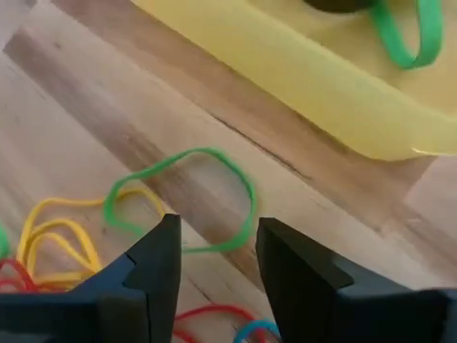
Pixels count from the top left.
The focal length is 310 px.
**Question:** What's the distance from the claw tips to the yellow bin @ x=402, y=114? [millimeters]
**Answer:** approximately 64 mm

